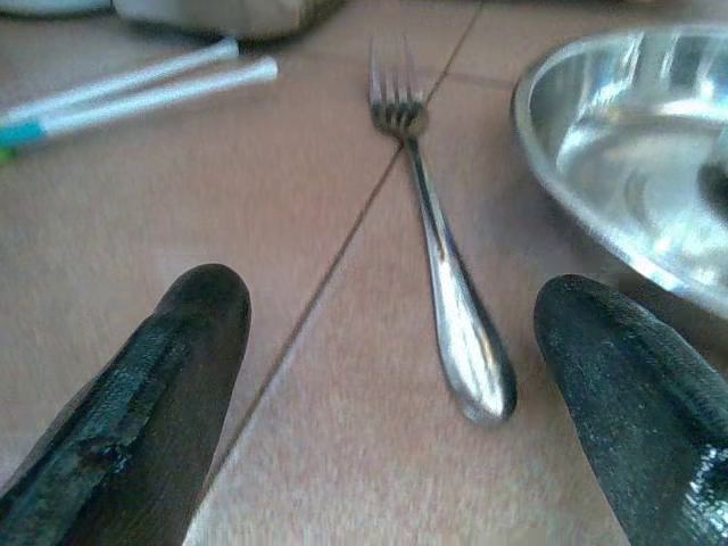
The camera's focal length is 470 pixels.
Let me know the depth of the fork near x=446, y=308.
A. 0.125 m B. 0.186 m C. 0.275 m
A.
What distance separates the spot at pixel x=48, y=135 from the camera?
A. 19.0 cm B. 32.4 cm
A.
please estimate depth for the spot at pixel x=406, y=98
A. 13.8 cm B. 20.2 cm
B.
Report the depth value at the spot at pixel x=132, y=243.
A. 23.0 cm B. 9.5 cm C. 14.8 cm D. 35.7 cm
C.
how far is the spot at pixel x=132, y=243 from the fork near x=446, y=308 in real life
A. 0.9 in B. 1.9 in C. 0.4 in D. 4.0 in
D.
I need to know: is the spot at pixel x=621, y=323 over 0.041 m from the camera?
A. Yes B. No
A.
